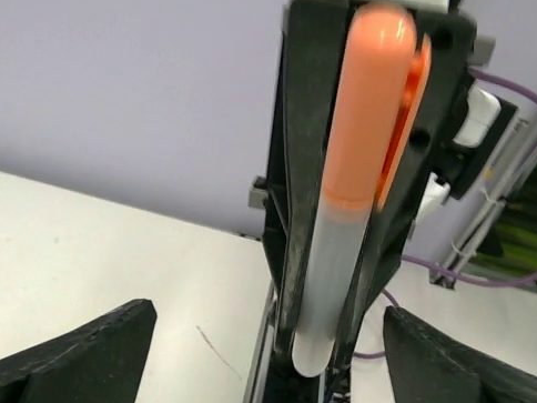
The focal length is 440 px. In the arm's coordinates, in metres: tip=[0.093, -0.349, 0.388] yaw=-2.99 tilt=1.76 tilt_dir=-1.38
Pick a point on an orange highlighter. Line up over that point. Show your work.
Orange highlighter: pixel (385, 73)
Spot straight below the gripper: (265, 314)
Error right in the image ≈ 0.009 m
Error up in the image ≈ -0.010 m (measured in the arm's xy plane; from this camera angle, the point appears above the landing spot)
Image right, in the arm's axes = (cos(yaw), sin(yaw)) = (cos(-2.99), sin(-2.99)) = (-0.989, -0.151)
Image up, in the arm's axes = (-sin(yaw), cos(yaw)) = (0.151, -0.989)
Move = error right × image right + error up × image up = 0.009 × (-0.989, -0.151) + (-0.010) × (0.151, -0.989) = (-0.010, 0.009) m
New position = tip + move = (0.093, -0.349) + (-0.010, 0.009) = (0.083, -0.340) m
Length of the move = √((-0.010)² + 0.009²) = 0.013 m
Lined up before moving (within 0.02 m)? 0.013 < 0.02, so yes
